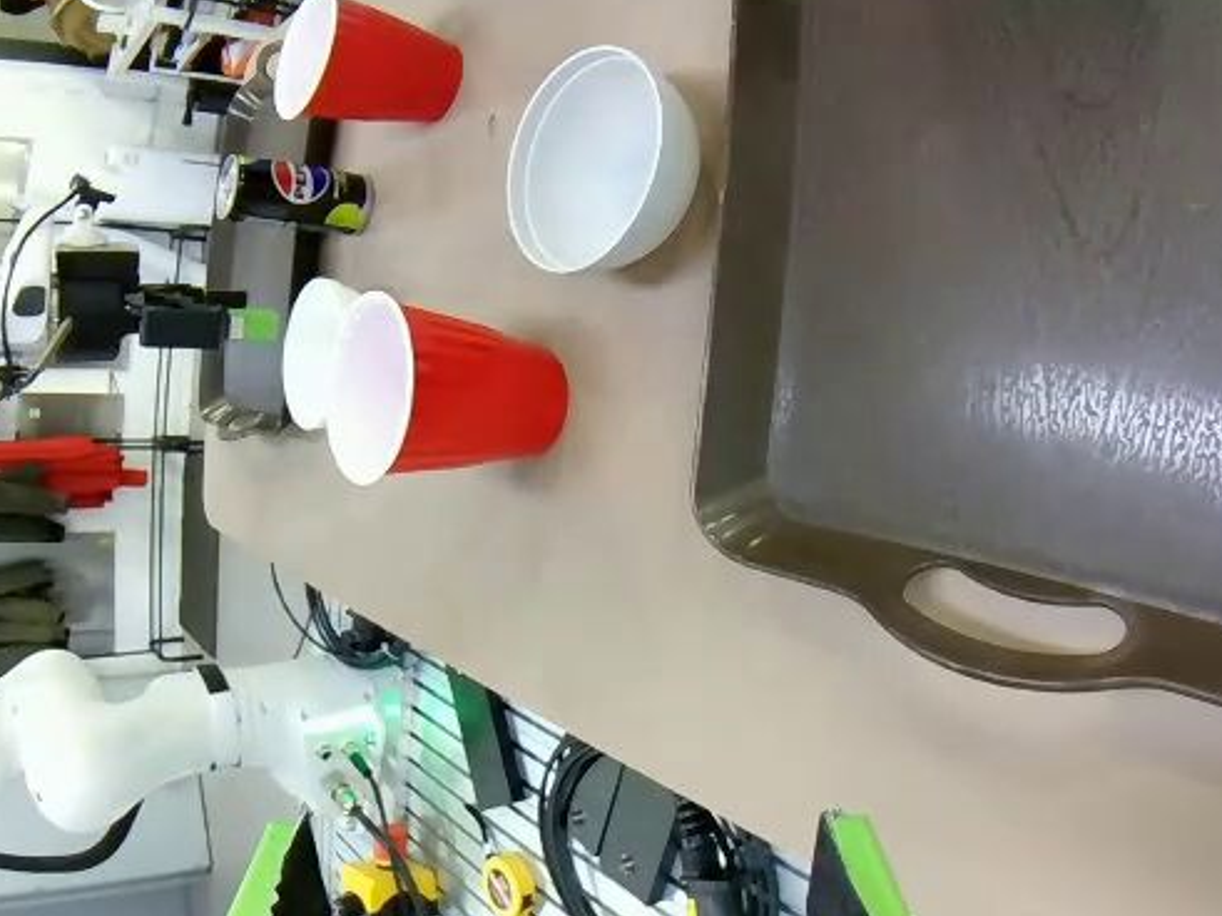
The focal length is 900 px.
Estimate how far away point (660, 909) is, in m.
0.650
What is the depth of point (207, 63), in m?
2.763
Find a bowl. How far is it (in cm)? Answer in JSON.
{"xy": [606, 140], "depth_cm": 43.2}
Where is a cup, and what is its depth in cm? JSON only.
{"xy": [434, 389], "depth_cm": 41.5}
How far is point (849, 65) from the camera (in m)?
0.317
